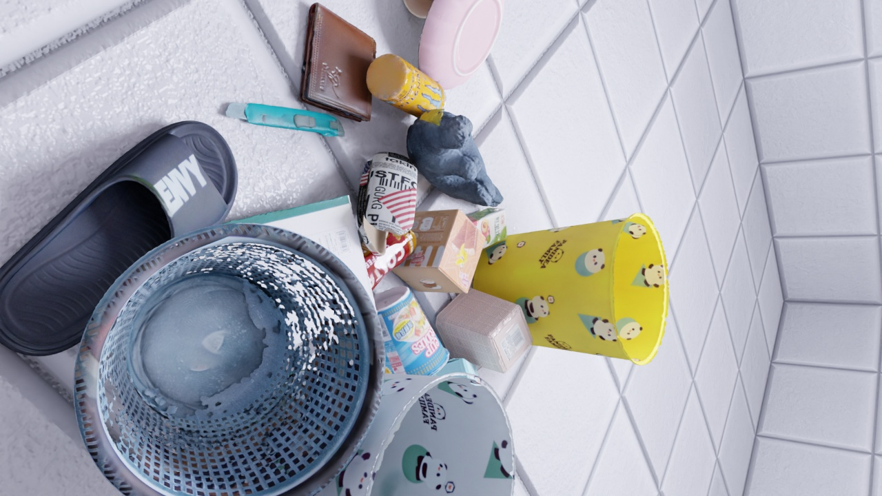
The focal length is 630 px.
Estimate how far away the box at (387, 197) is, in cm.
80.6
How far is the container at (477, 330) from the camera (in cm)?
95.9
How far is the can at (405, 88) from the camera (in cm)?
85.0
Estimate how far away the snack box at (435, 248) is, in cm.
89.7
